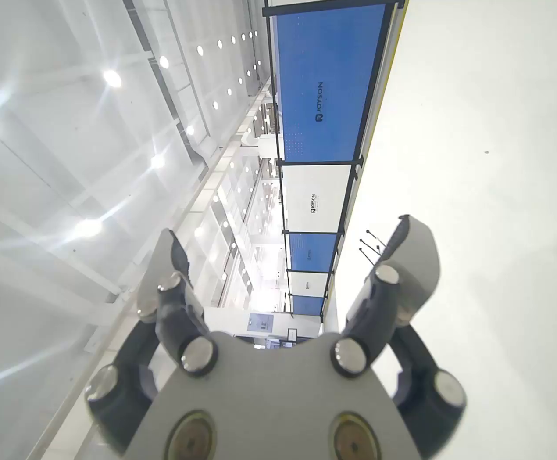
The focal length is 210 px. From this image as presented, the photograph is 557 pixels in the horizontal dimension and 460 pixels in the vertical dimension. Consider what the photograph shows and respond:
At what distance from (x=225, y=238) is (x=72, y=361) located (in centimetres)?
374.4

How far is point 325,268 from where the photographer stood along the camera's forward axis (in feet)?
14.245

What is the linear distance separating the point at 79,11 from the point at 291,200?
3509 mm

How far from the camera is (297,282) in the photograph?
4.910 meters

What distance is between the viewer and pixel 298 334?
5697mm

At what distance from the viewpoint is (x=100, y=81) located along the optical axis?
2.568m

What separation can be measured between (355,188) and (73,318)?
454.6 centimetres

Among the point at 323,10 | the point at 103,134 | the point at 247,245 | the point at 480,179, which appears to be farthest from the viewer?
the point at 247,245

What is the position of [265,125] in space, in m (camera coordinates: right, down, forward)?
(-0.360, -3.249, 5.924)

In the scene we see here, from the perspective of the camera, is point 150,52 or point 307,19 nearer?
point 307,19

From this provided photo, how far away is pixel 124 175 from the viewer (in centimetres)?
319.8

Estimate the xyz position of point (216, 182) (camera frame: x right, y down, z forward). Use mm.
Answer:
(-1648, -1315, 5312)

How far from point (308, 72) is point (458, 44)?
2.178 metres

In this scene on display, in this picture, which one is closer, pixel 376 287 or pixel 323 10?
pixel 376 287

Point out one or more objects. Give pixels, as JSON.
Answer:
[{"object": "zip ties", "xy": [369, 246]}]

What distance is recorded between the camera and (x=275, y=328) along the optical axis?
19.301 ft

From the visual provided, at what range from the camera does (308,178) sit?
9.061 feet

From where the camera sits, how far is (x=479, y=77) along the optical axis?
0.495 feet
